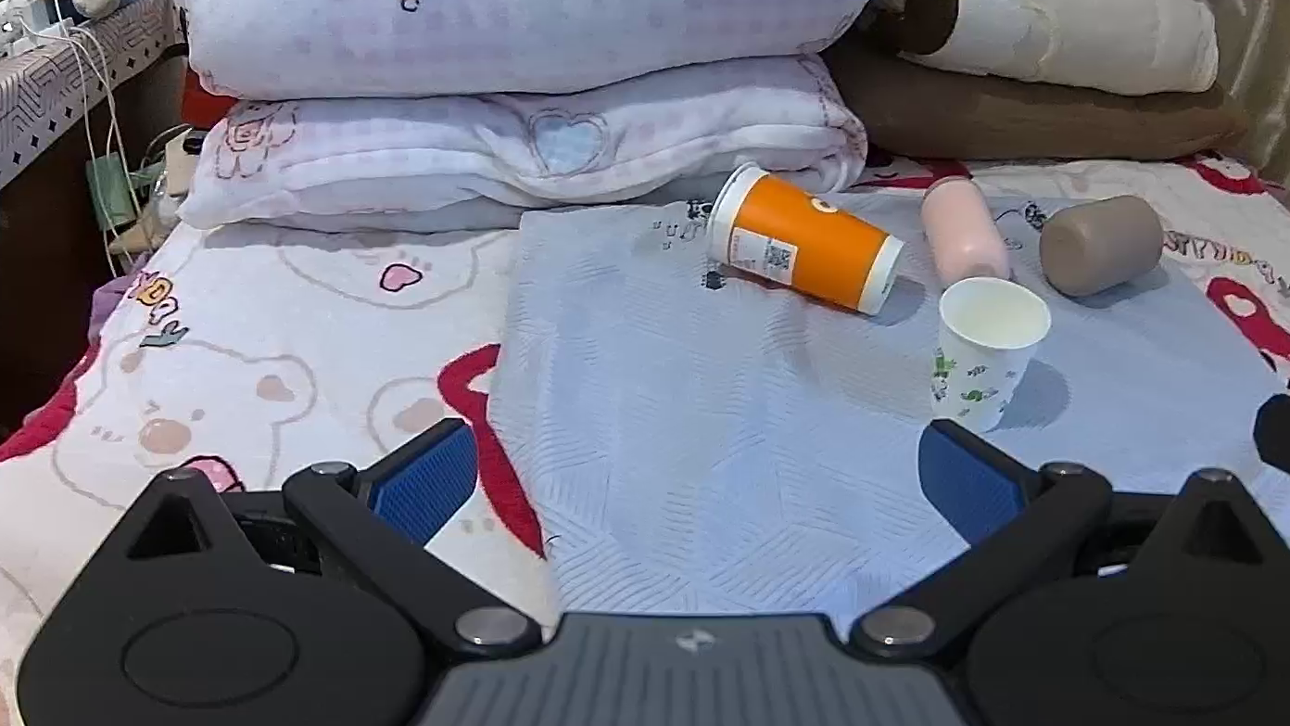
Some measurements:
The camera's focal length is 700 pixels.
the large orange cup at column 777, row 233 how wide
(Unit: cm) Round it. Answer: approx. 7 cm
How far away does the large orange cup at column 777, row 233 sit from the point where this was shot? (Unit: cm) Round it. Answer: approx. 50 cm
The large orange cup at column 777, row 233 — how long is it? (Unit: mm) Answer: approx. 140 mm
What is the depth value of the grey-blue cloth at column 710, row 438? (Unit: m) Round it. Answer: approx. 0.41 m
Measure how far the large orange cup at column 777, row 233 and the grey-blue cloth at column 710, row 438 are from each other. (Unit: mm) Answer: approx. 163 mm
